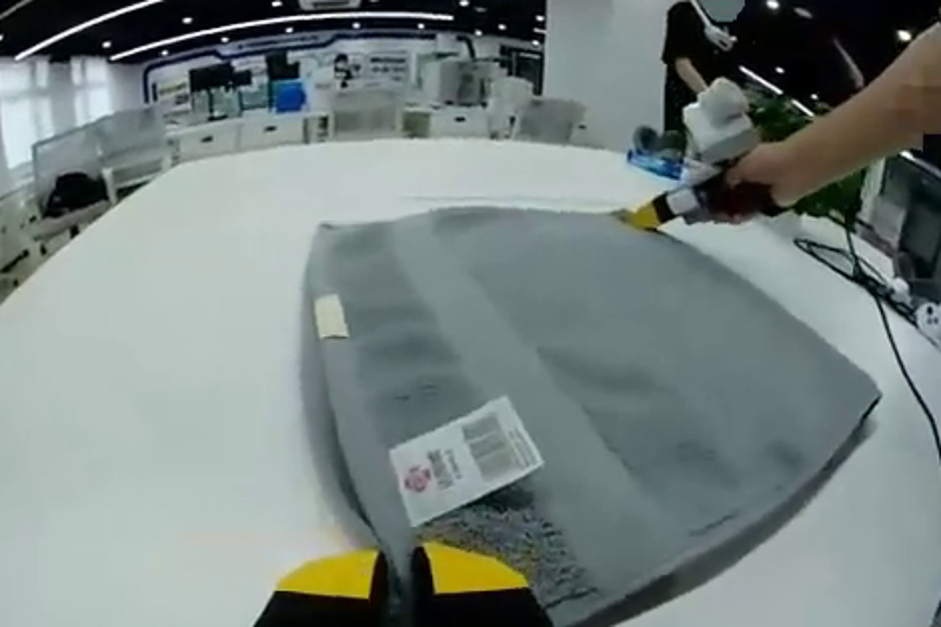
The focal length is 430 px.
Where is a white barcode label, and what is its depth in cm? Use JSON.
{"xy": [465, 459], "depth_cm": 14.5}
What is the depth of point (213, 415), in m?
0.179
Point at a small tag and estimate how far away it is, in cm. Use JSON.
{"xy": [331, 317], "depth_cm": 24.0}
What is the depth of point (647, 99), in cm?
233.3
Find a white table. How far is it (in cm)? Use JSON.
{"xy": [91, 451], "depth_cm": 15.3}
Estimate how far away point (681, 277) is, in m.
0.294
